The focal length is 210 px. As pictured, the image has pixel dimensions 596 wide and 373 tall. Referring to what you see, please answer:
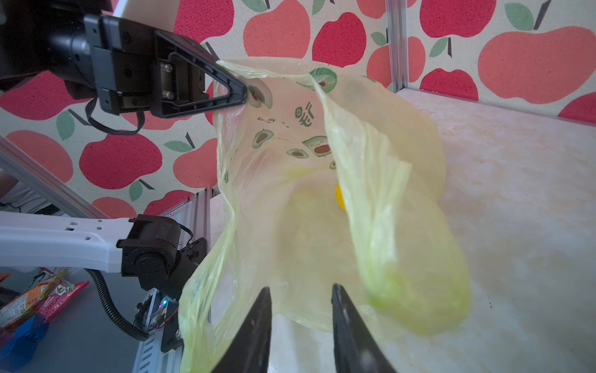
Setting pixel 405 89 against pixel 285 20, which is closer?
pixel 285 20

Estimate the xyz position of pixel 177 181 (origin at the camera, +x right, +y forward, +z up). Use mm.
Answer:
(-373, 641, -4)

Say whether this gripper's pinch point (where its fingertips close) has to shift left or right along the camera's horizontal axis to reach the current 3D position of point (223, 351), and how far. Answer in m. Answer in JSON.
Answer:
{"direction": "left", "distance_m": 0.083}

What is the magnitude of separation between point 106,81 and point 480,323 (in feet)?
1.379

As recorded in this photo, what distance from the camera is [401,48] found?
665mm

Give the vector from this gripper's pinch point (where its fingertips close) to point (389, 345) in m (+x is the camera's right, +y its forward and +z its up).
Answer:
(0.105, 0.148, -0.129)

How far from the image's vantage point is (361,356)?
6.1cm

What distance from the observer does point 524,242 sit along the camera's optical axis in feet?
0.894

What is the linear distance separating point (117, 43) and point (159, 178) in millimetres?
550

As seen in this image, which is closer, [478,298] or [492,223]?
[478,298]

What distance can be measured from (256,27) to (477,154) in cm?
56.0

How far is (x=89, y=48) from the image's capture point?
17.3 cm

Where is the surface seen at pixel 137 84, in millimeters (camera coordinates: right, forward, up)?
(-133, 171, 74)

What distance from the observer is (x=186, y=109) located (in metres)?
0.187

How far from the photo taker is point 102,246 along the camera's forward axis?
0.947 ft

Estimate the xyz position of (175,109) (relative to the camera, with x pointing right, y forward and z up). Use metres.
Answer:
(-0.110, 0.186, 0.059)

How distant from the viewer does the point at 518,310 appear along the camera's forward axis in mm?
228

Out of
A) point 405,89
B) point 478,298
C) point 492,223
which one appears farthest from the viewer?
point 405,89

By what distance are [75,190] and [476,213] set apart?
2.989 feet

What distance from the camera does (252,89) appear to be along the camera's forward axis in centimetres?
18.1

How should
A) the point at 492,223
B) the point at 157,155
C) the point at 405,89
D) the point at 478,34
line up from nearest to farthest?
1. the point at 492,223
2. the point at 478,34
3. the point at 157,155
4. the point at 405,89

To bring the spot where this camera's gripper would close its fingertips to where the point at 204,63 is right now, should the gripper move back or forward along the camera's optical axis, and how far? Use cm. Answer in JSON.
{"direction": "forward", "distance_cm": 7.7}

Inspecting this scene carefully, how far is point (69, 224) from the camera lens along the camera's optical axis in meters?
0.295

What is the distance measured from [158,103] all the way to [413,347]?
350 millimetres

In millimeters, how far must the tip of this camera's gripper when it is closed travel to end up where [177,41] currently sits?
194

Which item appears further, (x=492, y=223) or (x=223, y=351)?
(x=492, y=223)

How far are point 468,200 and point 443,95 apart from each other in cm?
38.6
